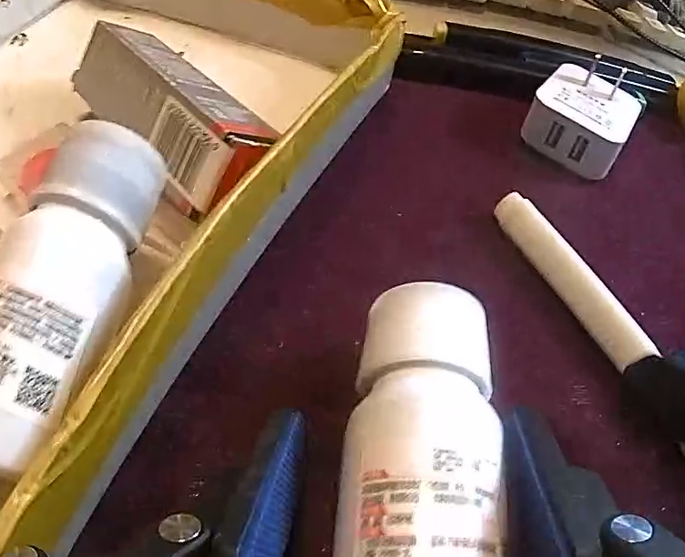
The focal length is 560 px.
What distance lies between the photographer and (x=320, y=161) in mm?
172

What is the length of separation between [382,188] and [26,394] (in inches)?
5.16

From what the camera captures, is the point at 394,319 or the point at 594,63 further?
the point at 594,63

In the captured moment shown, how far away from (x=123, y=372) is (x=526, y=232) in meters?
0.13

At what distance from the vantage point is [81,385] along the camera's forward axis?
9.9 centimetres

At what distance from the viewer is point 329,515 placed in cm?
11.9

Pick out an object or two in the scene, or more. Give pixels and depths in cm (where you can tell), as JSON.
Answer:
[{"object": "tray", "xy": [252, 228]}, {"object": "bottle", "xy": [421, 483], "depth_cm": 8.9}]

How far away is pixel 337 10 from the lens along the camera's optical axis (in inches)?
8.05

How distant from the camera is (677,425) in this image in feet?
0.42

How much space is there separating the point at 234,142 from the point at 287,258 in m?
0.04

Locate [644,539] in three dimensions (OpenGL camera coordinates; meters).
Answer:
(0.043, -0.038, -0.066)

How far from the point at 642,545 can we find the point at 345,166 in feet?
0.50

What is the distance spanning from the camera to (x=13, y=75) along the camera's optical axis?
20.0 cm

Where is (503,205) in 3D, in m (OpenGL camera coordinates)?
(0.053, 0.024, -0.177)

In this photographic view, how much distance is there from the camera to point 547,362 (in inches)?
5.95

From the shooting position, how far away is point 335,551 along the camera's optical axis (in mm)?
91

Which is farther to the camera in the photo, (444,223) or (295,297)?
(444,223)

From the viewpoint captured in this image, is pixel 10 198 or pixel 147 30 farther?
pixel 147 30
